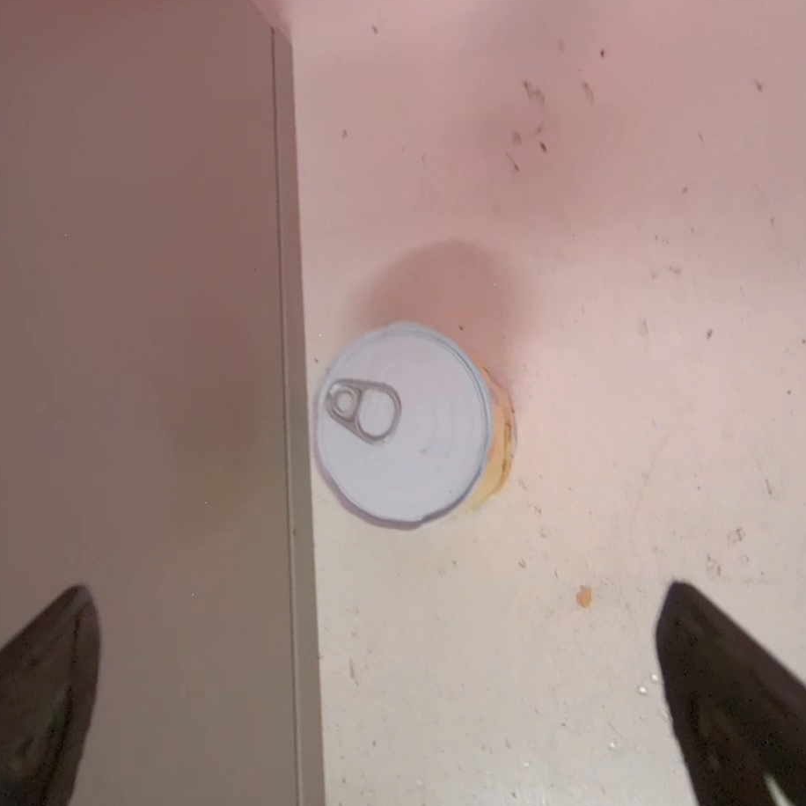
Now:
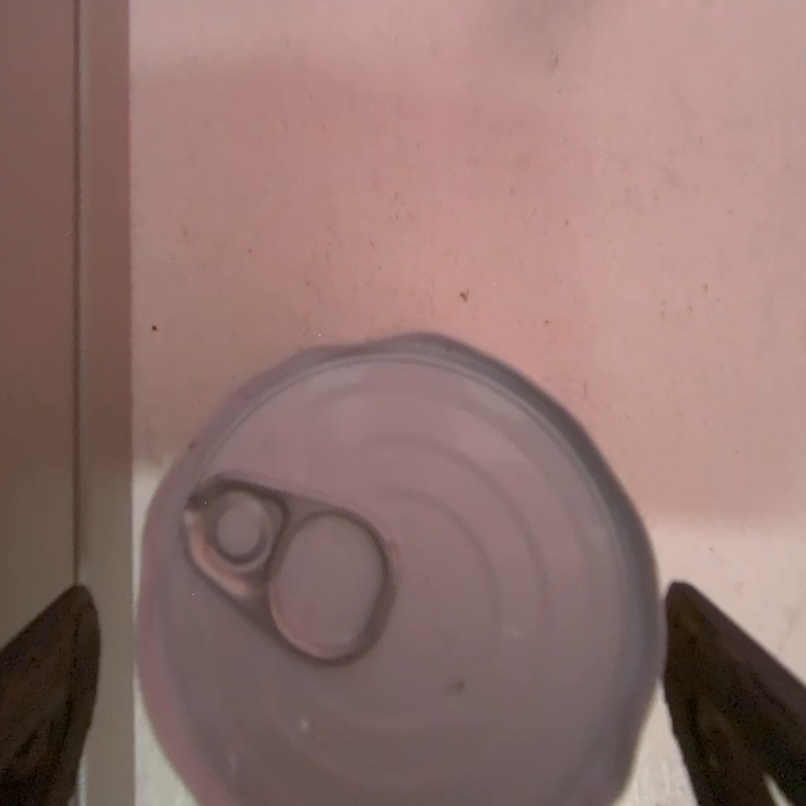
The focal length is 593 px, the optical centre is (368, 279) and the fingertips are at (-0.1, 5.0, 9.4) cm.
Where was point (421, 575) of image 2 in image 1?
[408, 407]
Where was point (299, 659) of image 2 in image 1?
[366, 437]
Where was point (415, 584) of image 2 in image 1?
[407, 410]
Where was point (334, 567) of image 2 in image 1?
[378, 406]
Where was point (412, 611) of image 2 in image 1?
[406, 420]
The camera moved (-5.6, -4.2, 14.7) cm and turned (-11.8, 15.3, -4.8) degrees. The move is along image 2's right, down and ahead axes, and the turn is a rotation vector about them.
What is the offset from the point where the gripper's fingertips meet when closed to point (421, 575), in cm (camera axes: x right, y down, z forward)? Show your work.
Same point in image 1: (408, 407)
Lens distortion: small
Corrected for the turn = (408, 407) rotated by (11.8, -15.3, 4.8) degrees = (243, 280)
Disparity in y = 280 - 575 = -295 px
Pixels from centre = 280 - 279 = 1 px
Depth = (focal length * move down - pixels from centre * move ahead) / disparity = (593 * (-4.2) - 1 * 14.7) / (-295) = (-2490.6 - 14.7) / (-295) = -2505.3 / (-295) = 8.5 cm
Right of the camera ≈ 0.8 cm
Down from the camera ≈ 4.0 cm
From the fingertips = (right, down, depth) - fingertips = (0.8, 4.0, 8.5) - (-0.1, 5.0, 9.4) = (0.9, -1.0, -0.9) cm
If I closed now, would that point be between the fingertips? maybe
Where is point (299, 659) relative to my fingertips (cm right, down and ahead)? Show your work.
Same point in image 1: (366, 437)
Lens distortion: small
Corrected for the turn = (366, 437) rotated by (11.8, -15.3, 4.8) degrees = (198, 307)
Disparity in y = 307 - 659 = -352 px
Pixels from centre = 307 - 279 = 28 px
Depth = (focal length * move down - pixels from centre * move ahead) / disparity = (593 * (-4.2) - 28 * 14.7) / (-352) = (-2490.6 - 411.6) / (-352) = -2902.2 / (-352) = 8.2 cm
Right of the camera ≈ -0.9 cm
Down from the camera ≈ 4.9 cm
From the fingertips = (right, down, depth) - fingertips = (-0.9, 4.9, 8.2) - (-0.1, 5.0, 9.4) = (-0.8, -0.1, -1.2) cm
If I closed now, would that point be between the fingertips? yes
